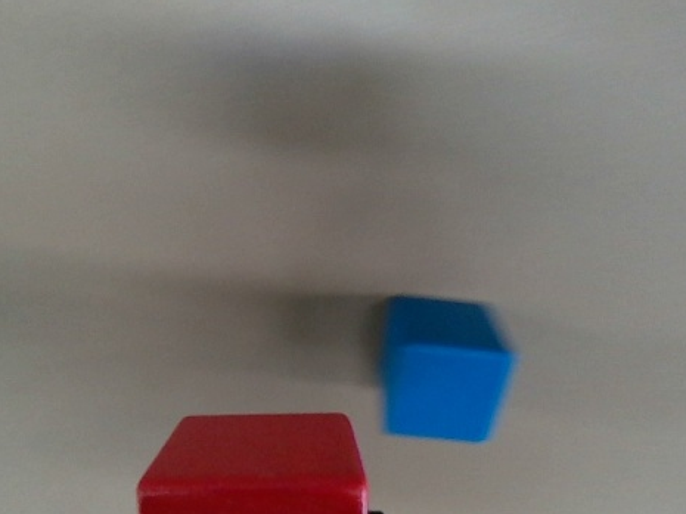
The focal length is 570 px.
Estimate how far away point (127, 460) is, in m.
0.343
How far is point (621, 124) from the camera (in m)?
0.240
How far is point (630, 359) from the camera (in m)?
0.293
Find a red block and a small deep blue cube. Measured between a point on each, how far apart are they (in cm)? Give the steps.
Red block: at (253, 501), depth ≈ 12.1 cm
Small deep blue cube: at (446, 350), depth ≈ 24.2 cm
Difference across the image ≈ 7.6 cm
Depth difference = 24.2 − 12.1 = 12.1 cm
Total distance = √(difference across the image² + depth difference²) = √(7.6² + 12.1²) = 14.3 cm
